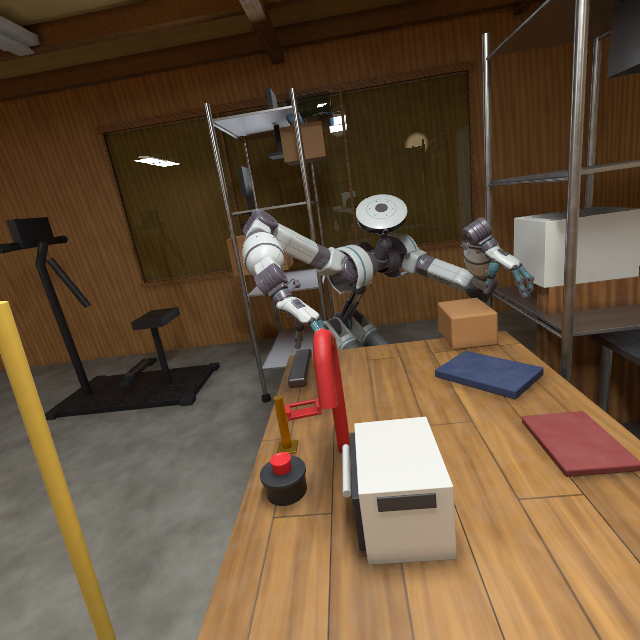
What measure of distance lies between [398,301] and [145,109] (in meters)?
3.225

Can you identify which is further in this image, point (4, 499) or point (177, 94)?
point (177, 94)

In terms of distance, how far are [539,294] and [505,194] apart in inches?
104.06

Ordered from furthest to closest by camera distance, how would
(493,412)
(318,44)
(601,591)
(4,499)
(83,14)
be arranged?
(318,44) > (83,14) > (4,499) > (493,412) > (601,591)

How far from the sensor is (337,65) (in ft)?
11.982

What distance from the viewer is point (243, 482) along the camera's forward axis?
7.122 feet

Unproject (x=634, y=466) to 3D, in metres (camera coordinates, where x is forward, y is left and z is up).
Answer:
(0.829, -0.668, -0.311)

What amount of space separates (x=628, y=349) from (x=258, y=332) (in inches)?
139.93

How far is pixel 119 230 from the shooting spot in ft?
13.851

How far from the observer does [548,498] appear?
80.1 centimetres

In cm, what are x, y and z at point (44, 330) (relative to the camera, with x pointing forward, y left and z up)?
(462.4, 326.5, -12.4)

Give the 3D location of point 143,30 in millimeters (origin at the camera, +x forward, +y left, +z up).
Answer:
(2844, 1286, 2110)

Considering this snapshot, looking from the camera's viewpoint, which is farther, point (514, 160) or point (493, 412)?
point (514, 160)

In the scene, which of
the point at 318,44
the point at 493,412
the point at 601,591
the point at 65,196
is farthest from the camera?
the point at 65,196

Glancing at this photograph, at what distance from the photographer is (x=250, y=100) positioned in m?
3.742

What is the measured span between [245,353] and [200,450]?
168.5 cm

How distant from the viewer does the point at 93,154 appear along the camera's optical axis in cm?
400.1

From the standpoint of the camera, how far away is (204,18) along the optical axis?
9.193ft

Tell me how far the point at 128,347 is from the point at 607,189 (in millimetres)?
5137

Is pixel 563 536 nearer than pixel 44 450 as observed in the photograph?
No

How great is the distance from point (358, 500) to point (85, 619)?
61.27 inches

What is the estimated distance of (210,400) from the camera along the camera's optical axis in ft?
10.495

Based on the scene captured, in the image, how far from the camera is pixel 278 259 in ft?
4.282
